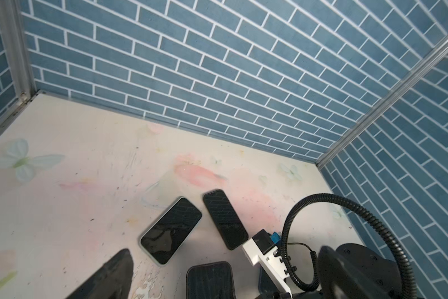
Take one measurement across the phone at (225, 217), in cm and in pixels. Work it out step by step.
Real span ~ 6.9 cm
Edges: (215, 224), (236, 212)
Span in the image = sqrt((236 - 215)**2 + (224 - 212)**2) = 24 px
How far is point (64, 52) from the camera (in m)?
0.499
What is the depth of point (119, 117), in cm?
59.0
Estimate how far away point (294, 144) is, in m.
0.904
